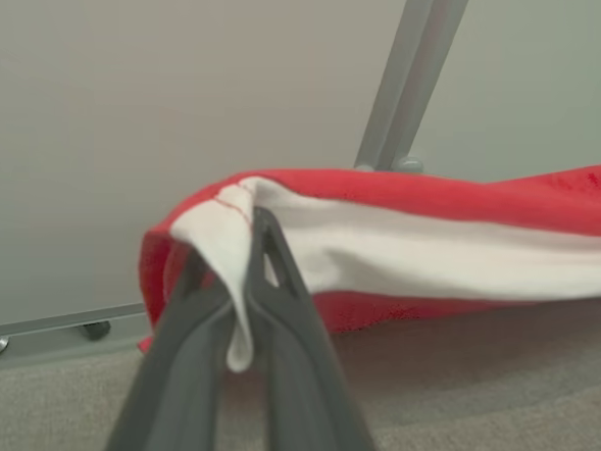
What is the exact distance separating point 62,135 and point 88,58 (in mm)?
58

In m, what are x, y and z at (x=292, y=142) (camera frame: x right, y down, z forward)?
(-0.007, -0.070, 0.417)

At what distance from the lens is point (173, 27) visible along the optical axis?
313 millimetres

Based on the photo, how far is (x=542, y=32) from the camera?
449mm

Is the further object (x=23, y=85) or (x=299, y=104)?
(x=299, y=104)

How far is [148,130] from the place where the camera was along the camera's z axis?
13.71 inches

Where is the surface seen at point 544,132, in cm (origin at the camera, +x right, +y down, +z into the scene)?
(24.1, -9.4, 52.9)

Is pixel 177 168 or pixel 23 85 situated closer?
pixel 23 85

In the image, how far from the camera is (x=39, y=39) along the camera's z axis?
28.0 centimetres

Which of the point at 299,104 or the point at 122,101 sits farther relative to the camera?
the point at 299,104

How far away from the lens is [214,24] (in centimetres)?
32.4

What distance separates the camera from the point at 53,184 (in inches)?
13.42

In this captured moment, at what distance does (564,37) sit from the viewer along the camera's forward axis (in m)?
0.461

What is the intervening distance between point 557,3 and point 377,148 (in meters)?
0.187

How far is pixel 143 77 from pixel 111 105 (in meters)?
0.030

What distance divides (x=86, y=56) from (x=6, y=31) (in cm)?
4.9

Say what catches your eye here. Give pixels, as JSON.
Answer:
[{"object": "garment", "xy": [541, 194]}]

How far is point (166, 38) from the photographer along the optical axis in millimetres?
315
